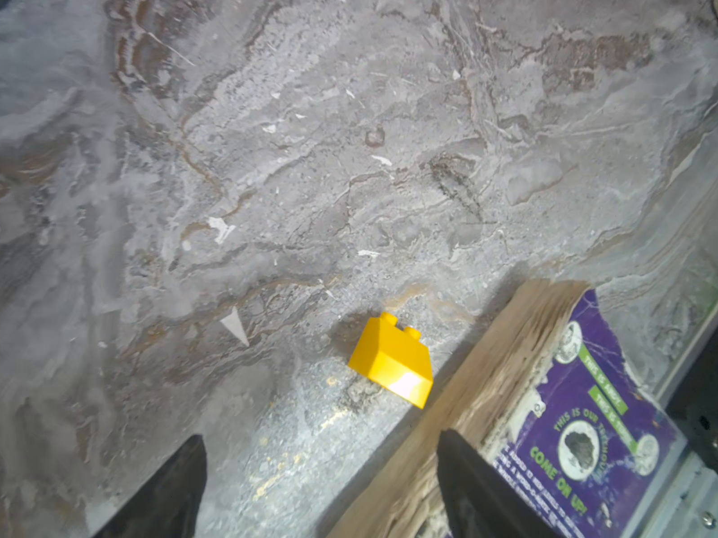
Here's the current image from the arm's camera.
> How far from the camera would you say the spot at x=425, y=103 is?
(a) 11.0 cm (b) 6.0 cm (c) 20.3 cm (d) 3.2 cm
c
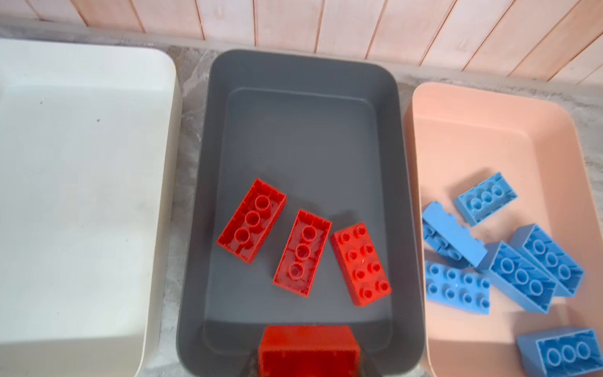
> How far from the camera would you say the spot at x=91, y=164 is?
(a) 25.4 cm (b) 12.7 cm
a
